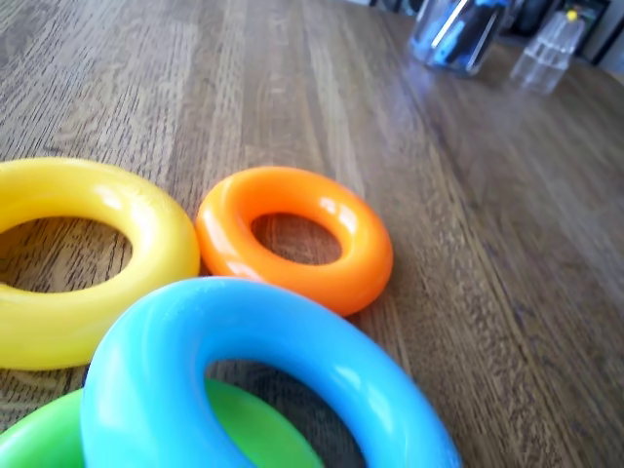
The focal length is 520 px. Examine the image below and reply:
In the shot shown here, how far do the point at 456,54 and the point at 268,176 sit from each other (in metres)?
0.312

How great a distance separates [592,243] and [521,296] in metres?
0.100

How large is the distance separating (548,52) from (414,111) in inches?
7.61

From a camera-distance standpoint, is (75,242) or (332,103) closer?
(75,242)

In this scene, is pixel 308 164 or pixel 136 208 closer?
pixel 136 208

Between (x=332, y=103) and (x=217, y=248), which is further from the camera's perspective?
(x=332, y=103)

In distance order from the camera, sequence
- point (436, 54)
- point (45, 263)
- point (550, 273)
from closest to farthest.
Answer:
point (45, 263), point (550, 273), point (436, 54)

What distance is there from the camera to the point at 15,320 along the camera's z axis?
0.146m

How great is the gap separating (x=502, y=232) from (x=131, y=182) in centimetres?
21.2

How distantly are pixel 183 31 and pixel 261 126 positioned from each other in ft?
0.407

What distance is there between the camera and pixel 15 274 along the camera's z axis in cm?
18.4

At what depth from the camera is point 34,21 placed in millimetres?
322

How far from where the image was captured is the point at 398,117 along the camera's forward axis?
38.4 centimetres

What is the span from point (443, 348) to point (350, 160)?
137 millimetres

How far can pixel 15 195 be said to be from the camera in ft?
0.610

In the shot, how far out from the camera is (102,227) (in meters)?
0.213

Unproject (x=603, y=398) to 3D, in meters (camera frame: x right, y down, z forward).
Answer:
(0.130, 0.077, 0.226)

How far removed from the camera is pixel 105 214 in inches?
8.00

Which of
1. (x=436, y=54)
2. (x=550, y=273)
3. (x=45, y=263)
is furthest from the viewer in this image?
(x=436, y=54)

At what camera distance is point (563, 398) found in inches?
8.60

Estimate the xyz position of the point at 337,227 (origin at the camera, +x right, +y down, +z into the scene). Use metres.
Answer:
(0.014, 0.001, 0.240)

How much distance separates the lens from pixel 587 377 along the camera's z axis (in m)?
0.233

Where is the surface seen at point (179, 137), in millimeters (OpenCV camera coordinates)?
(-69, -47, 278)
